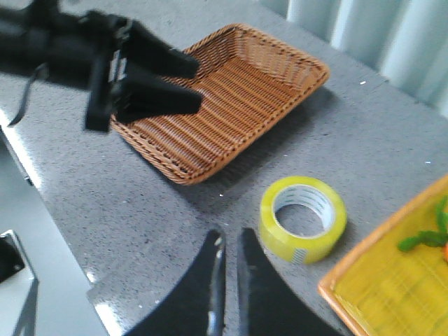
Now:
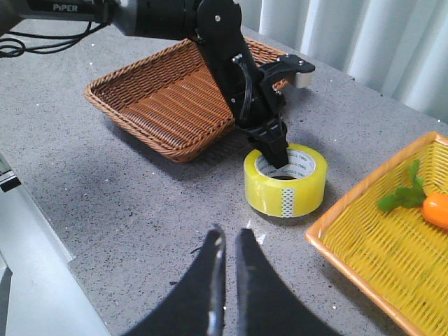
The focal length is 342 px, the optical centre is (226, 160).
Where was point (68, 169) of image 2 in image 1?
[88, 188]
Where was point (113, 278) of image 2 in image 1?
[129, 311]
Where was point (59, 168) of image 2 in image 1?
[79, 186]
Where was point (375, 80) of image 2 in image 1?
[412, 82]
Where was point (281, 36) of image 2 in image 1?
[310, 26]
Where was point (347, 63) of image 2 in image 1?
[382, 60]
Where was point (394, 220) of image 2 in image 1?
[414, 260]
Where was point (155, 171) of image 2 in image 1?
[171, 193]
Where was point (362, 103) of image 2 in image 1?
[393, 112]
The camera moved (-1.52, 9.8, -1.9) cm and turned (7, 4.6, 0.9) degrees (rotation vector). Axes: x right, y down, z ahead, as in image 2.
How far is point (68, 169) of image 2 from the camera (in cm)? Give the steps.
Same point in image 1: (88, 188)
Lens distortion: small
Without the rotation = (88, 188) rotated by (-7, -4.6, -0.9) degrees = (53, 235)
Disparity in y = 235 - 169 = 66 px
Pixels from centre = 235 - 160 = 75 px
Depth = (focal length * move down - pixels from centre * move ahead) / disparity = (342 * 9.8 - 75 * (-1.9)) / 66 = (3351.6 - (-142.5)) / 66 = 3494.1 / 66 = 52.9 cm
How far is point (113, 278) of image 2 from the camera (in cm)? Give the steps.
Same point in image 1: (129, 311)
Lens distortion: small
Without the rotation = (129, 311) rotated by (-7, -4.6, -0.9) degrees = (94, 371)
Disparity in y = 371 - 278 = 93 px
Pixels from centre = 371 - 160 = 211 px
Depth = (focal length * move down - pixels from centre * move ahead) / disparity = (342 * 9.8 - 211 * (-1.9)) / 93 = (3351.6 - (-400.9)) / 93 = 3752.5 / 93 = 40.3 cm
